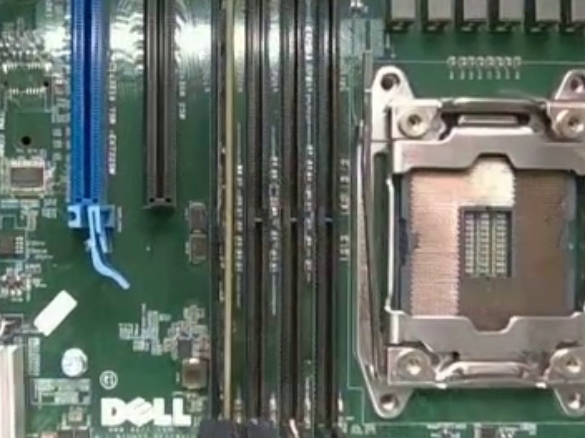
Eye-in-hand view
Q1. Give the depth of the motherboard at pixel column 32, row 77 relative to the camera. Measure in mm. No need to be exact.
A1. 185 mm

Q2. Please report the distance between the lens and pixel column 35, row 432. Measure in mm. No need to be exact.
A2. 183 mm

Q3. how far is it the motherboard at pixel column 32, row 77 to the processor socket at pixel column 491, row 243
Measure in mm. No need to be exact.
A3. 144 mm

